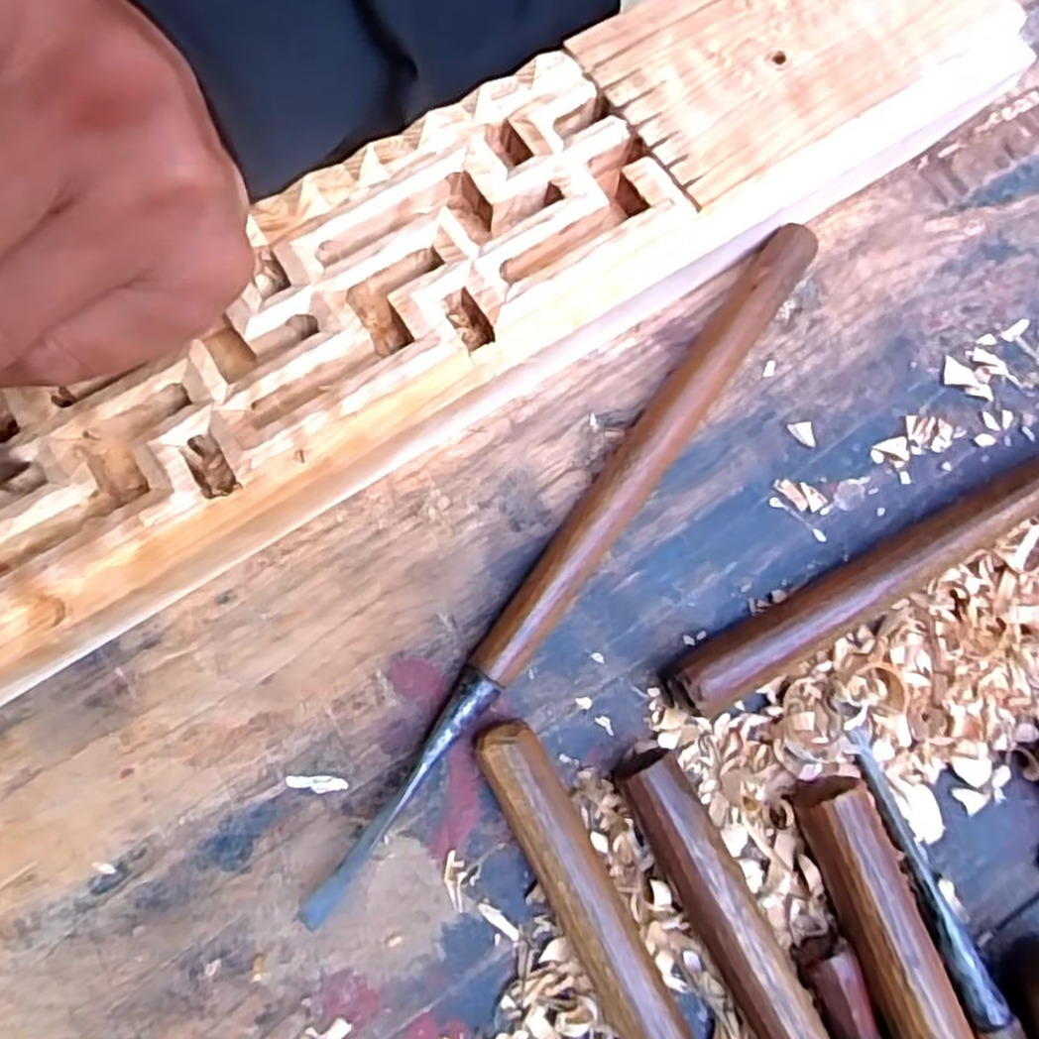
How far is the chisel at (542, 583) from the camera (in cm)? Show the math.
Edge pixels: (809, 228), (307, 928)
Physical size ≈ 25.2 cm
Size in the image = √((809 - 307)² + (928 - 228)²) = 861 px
Focal length ≈ 750 px
Distance = focal length × physical size / size in the image = 750 × 25.2 / 861 = 22.0 cm
